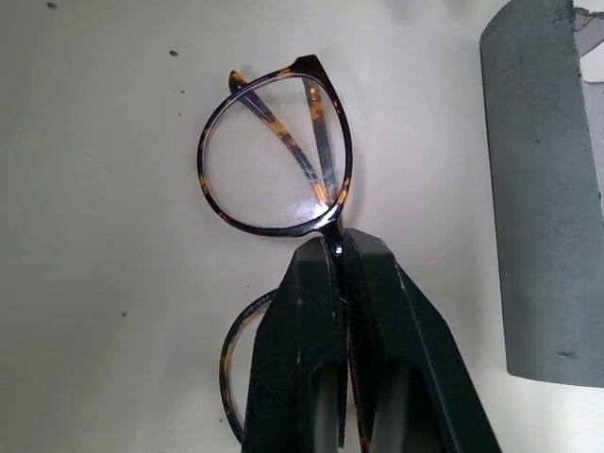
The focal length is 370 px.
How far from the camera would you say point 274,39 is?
131mm

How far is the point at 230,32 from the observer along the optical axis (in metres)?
0.128

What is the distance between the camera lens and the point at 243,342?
0.340 feet

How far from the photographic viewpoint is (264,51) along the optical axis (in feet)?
0.419

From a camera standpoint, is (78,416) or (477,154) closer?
(78,416)

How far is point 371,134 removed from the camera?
13.0 centimetres

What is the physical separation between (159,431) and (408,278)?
7.2 cm

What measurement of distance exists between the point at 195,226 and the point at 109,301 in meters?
0.030

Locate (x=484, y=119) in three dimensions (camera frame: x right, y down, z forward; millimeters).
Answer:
(79, -45, 155)

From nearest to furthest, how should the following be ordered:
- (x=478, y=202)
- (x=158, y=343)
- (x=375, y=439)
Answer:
1. (x=375, y=439)
2. (x=158, y=343)
3. (x=478, y=202)

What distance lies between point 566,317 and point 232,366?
9.6 cm

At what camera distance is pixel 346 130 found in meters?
0.120

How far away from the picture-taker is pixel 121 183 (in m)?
0.106

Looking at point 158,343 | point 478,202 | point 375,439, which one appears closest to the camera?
point 375,439

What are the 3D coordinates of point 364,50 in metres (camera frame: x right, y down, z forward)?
(0.026, -0.068, 0.143)

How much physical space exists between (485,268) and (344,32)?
10.3cm

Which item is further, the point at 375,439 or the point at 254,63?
the point at 254,63

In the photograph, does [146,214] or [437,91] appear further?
[437,91]

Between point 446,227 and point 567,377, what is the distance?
0.056 meters

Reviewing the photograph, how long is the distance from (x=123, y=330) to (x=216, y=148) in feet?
0.191

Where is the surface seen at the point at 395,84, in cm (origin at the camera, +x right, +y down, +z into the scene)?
(3.8, -5.5, 14.3)

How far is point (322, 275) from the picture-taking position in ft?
0.247

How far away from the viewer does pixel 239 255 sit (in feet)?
0.355
